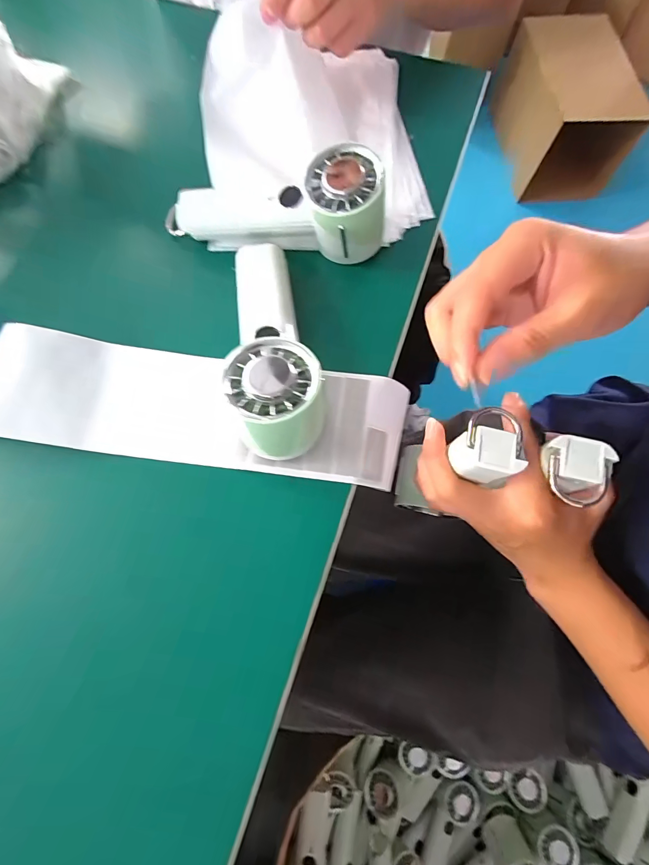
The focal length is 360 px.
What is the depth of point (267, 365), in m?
0.233
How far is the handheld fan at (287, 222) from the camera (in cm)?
31.3
